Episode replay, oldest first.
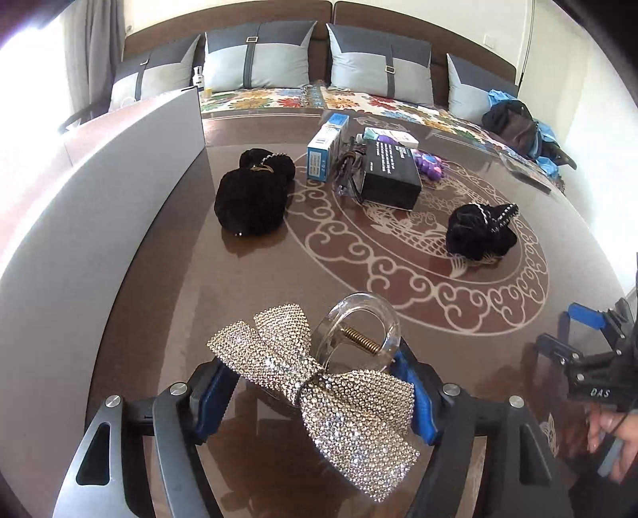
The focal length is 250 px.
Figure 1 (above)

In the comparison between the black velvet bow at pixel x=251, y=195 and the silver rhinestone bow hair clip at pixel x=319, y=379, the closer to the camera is the silver rhinestone bow hair clip.
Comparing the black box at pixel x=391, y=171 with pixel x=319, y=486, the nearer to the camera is pixel x=319, y=486.
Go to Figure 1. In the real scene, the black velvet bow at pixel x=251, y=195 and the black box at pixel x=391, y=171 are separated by 5.3 in, point to point.
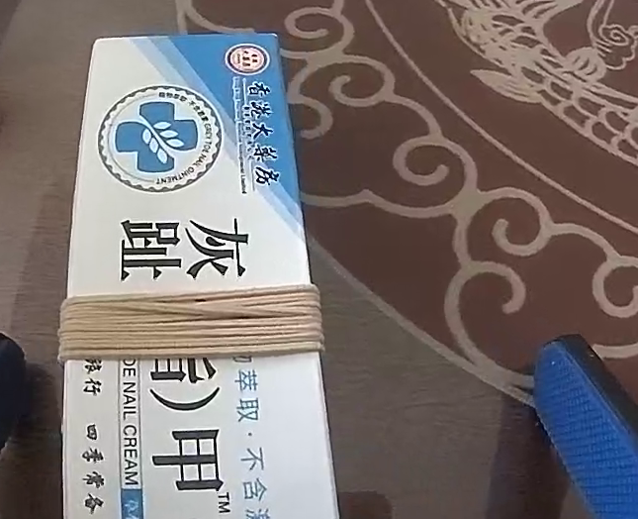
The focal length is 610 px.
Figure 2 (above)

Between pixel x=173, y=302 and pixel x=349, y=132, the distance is 2.8 in.
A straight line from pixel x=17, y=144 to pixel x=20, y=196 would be 0.6 in long.
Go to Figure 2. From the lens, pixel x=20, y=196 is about 5.2 in away.
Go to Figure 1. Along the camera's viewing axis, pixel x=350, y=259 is 7.5 in out.
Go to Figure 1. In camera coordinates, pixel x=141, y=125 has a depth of 5.9 in.
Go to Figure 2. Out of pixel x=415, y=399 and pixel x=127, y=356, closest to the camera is pixel x=127, y=356.
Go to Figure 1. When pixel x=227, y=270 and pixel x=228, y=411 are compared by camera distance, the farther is pixel x=227, y=270.
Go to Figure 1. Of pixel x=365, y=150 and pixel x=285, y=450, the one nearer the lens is pixel x=285, y=450.
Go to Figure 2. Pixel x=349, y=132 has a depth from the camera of 5.7 in.
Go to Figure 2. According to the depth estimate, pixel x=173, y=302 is 3.7 in from the camera.
